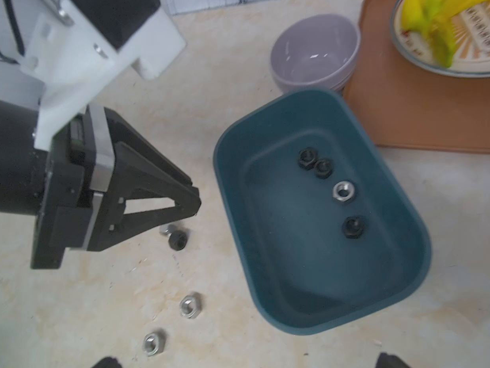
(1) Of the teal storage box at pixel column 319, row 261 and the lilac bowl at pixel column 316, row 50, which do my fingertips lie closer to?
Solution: The teal storage box
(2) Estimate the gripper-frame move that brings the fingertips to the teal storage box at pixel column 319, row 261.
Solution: 76 mm right / 94 mm down / 180 mm forward
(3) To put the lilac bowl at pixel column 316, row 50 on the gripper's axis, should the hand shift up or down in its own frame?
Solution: Up
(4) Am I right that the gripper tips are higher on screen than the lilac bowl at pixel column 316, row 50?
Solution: No
